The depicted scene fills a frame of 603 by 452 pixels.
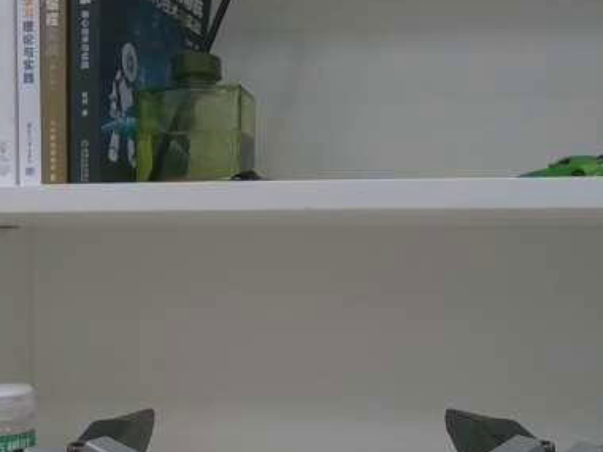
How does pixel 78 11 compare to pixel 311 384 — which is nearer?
pixel 78 11

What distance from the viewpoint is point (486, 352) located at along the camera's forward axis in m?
0.594

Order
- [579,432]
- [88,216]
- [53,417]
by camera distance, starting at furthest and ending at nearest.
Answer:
[53,417]
[579,432]
[88,216]

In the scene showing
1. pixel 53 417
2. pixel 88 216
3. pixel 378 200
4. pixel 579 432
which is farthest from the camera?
pixel 53 417

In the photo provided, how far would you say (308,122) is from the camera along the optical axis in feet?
2.024

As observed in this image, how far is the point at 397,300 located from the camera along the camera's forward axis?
60.3 centimetres

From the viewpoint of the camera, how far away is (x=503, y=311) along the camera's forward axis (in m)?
0.594

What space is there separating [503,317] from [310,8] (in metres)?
0.347

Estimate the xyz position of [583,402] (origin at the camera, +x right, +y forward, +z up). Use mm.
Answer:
(261, 584, -164)

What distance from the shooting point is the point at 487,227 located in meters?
0.569

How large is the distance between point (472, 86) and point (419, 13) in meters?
0.085

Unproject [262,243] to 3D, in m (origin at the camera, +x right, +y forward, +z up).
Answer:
(-0.040, 0.617, -0.018)

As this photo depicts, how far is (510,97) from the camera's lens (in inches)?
23.60

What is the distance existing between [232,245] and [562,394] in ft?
1.125

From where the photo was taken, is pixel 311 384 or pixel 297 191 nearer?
pixel 297 191

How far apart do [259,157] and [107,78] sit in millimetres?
195

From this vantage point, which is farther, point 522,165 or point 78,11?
point 522,165

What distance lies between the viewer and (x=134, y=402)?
2.046 feet

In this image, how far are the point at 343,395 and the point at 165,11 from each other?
388 mm

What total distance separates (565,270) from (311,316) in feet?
0.786

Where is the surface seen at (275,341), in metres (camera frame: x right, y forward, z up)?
(-0.027, 0.612, -0.114)

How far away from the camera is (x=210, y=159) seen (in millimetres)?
496

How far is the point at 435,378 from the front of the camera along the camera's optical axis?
23.50 inches
